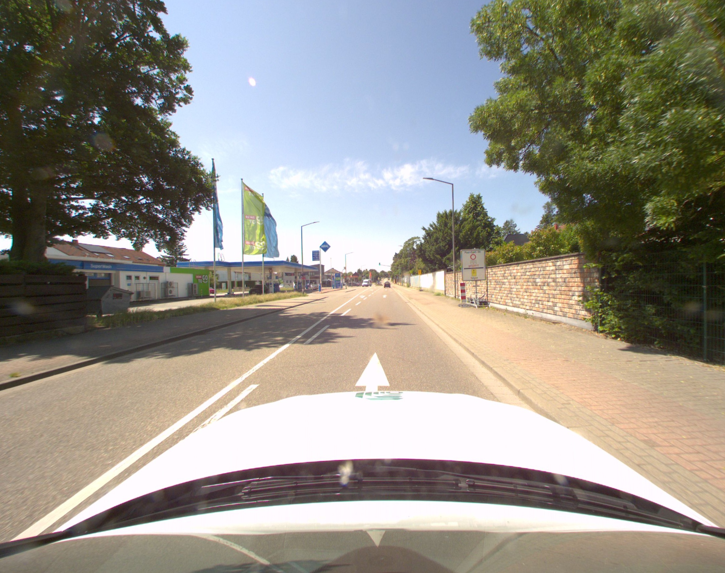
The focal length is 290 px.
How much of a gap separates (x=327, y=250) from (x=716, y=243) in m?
51.8

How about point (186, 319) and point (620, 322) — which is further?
point (186, 319)

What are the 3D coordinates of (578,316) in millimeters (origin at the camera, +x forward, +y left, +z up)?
(7735, -5868, -792)

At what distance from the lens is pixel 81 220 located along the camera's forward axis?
15.9 m

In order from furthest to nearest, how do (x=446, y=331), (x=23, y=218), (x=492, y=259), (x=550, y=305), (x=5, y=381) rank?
(x=492, y=259)
(x=23, y=218)
(x=550, y=305)
(x=446, y=331)
(x=5, y=381)

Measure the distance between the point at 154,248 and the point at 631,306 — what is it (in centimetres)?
2083

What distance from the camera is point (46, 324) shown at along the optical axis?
10.3 meters

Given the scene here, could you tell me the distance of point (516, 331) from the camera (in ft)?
24.7

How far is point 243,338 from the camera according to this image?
8.70m

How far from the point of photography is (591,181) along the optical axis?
4.63 m

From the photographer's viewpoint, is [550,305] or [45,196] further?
[45,196]

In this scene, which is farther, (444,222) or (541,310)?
(444,222)

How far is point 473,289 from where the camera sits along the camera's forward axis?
17.3 meters

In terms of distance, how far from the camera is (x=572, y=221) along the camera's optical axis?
531 cm

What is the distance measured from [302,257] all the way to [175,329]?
2550cm

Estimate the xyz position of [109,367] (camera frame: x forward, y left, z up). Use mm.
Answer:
(6101, 4992, -1570)

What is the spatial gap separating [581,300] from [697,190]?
4265 millimetres

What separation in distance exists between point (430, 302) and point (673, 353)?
48.0 ft

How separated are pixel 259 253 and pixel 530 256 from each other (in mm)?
20300

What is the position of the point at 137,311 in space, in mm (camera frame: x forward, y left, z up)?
(14436, 10569, -1164)

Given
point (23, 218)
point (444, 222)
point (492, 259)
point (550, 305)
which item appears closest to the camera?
point (550, 305)

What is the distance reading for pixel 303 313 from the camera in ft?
51.9

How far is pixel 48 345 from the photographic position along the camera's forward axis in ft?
27.6
